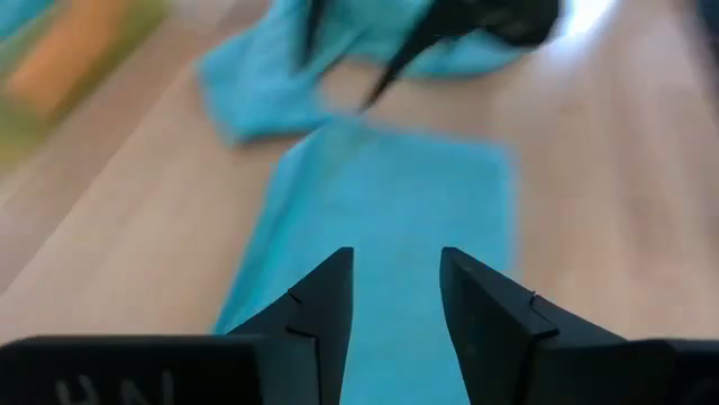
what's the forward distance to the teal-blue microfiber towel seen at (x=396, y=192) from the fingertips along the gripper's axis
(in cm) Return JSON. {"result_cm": 14.7}
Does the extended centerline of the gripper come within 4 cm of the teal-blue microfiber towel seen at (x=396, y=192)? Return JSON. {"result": true}
